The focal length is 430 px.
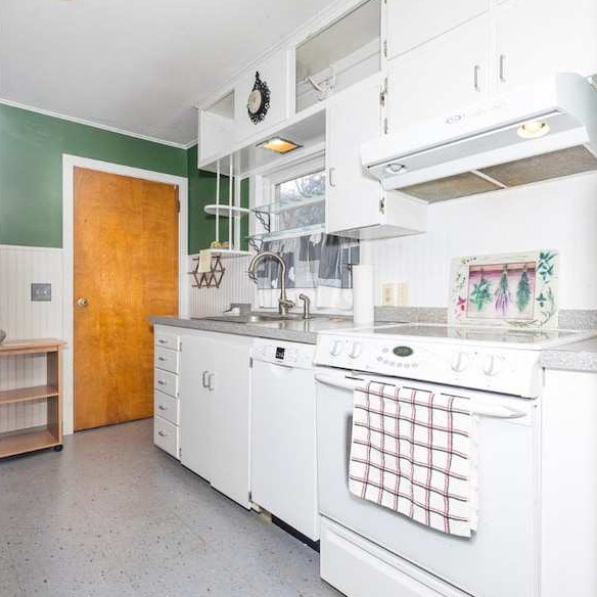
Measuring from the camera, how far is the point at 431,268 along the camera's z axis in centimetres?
201

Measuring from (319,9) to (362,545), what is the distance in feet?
7.69

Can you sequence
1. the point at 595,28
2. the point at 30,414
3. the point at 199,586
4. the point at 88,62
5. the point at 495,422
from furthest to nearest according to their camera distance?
the point at 30,414, the point at 88,62, the point at 199,586, the point at 595,28, the point at 495,422

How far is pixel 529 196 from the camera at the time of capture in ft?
5.55

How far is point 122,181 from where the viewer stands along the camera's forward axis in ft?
11.7

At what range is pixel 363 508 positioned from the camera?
4.55ft

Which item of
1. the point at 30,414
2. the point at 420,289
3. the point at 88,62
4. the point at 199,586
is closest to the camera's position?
the point at 199,586

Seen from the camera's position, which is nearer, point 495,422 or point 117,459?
point 495,422

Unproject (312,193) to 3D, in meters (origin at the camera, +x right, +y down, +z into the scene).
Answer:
(0.09, -0.65, 2.69)

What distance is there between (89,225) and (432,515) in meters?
3.24

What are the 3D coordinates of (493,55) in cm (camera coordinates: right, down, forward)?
(67, -84, 151)

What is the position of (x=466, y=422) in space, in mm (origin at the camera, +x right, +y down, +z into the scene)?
(433, 320, 1110)

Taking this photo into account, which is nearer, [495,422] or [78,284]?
[495,422]

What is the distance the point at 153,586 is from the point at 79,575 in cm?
30

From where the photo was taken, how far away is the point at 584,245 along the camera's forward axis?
1.54 m

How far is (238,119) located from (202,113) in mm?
572

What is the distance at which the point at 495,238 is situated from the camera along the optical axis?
1791 millimetres

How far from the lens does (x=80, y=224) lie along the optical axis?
132 inches

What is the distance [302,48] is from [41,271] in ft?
7.82

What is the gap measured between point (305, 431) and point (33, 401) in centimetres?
248

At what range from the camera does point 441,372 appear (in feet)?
3.92

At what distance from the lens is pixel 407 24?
5.80 ft

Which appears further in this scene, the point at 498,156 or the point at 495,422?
the point at 498,156
